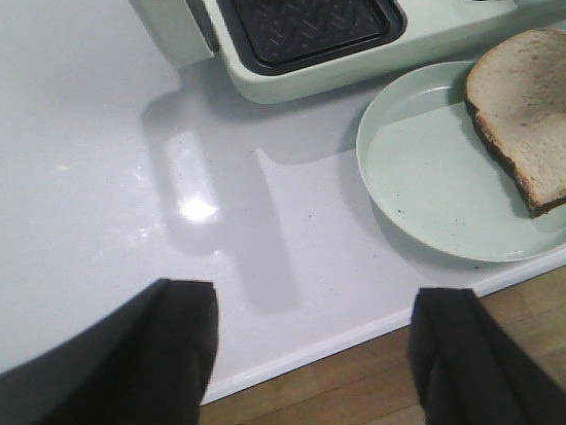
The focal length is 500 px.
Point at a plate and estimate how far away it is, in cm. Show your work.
Position in the image: (430, 174)
Endpoints: (379, 93), (549, 250)
Span in the image = √((549 - 379)² + (250 - 93)²) = 231 px
True span ≈ 17.8 cm
Depth = focal length × true span / span in the image = 500 × 17.8 / 231 = 38.5 cm
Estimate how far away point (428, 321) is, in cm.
10.0
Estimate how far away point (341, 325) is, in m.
0.344
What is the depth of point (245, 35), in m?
0.405
